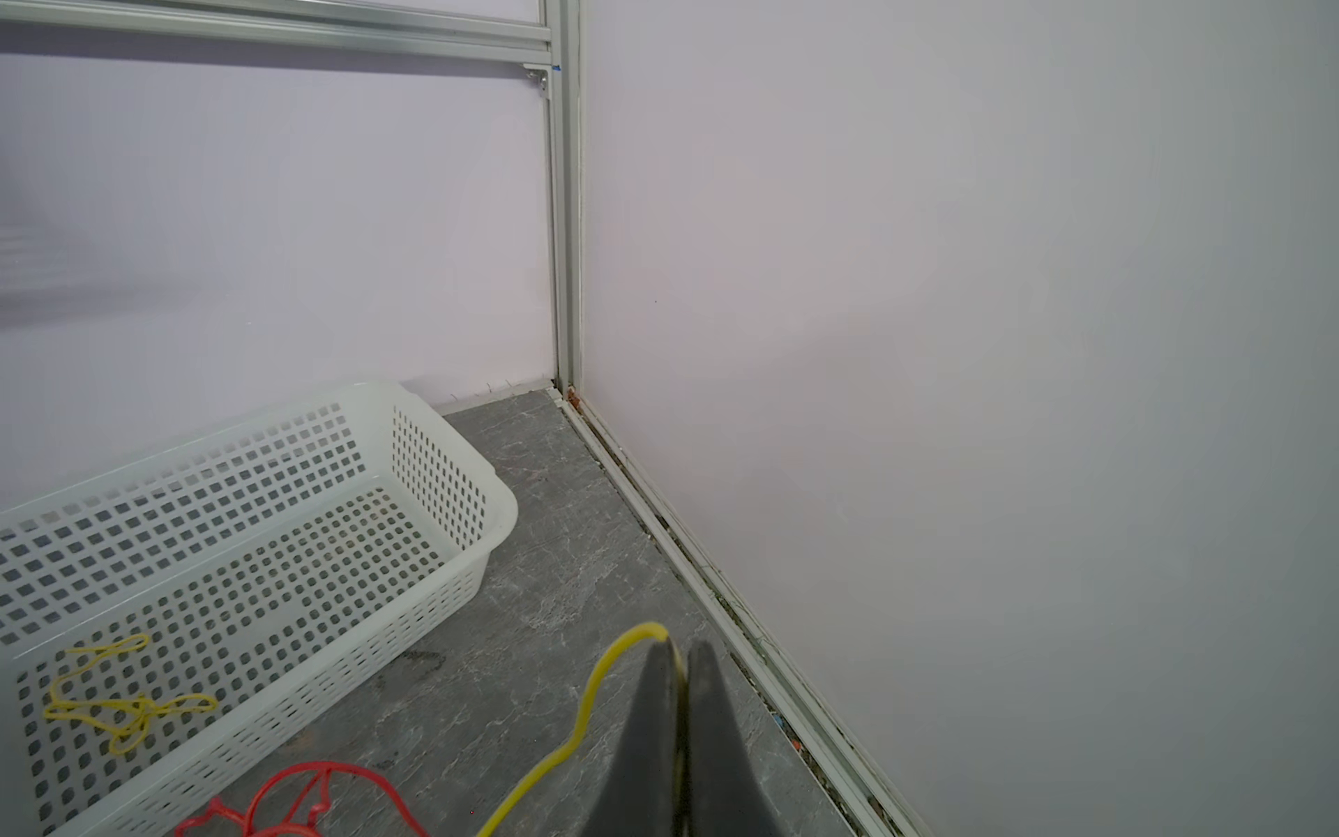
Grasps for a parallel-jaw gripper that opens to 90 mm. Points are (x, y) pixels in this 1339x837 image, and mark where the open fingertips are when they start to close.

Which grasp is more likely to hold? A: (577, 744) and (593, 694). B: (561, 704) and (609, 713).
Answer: B

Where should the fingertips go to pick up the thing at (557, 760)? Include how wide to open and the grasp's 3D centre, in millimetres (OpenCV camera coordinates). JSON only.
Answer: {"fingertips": [[567, 705], [603, 731]], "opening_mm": 34, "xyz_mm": [-72, 230, 365]}

